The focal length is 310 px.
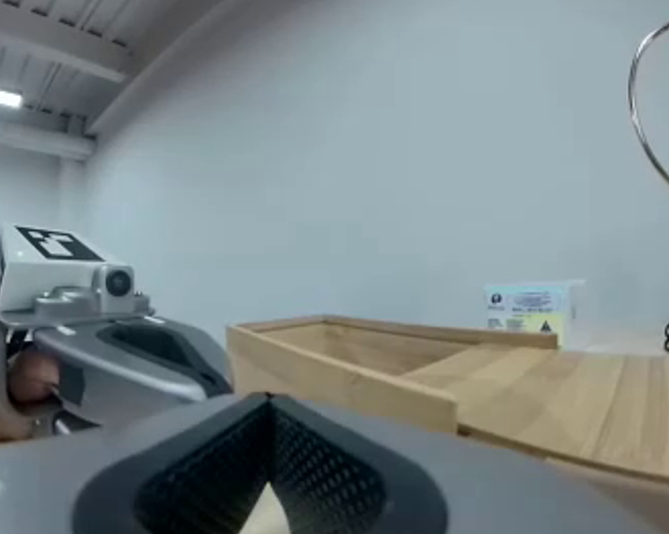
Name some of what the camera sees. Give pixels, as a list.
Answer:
- lid (651,413)

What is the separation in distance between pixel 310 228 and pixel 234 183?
509 millimetres

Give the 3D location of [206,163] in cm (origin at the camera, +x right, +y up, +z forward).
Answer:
(-70.6, 58.7, 155.5)

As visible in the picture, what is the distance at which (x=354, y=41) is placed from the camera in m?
1.153

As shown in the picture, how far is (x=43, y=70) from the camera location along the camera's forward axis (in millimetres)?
1674

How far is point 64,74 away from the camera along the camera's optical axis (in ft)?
5.936

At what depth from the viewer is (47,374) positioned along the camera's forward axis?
109mm

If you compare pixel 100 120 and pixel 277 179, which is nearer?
pixel 277 179

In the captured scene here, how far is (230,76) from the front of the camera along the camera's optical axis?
4.808 ft

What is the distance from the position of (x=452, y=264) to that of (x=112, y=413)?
108.0 centimetres

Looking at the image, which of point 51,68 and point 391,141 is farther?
point 51,68

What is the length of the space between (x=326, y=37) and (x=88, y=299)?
1.525m

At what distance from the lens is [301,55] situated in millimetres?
1268

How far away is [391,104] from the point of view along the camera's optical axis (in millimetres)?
1114

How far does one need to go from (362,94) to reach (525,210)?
747mm

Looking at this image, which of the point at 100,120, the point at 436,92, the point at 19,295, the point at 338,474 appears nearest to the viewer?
the point at 338,474

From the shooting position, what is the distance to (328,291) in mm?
1264

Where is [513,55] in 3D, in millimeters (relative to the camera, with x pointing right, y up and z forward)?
(667, 724, 911)
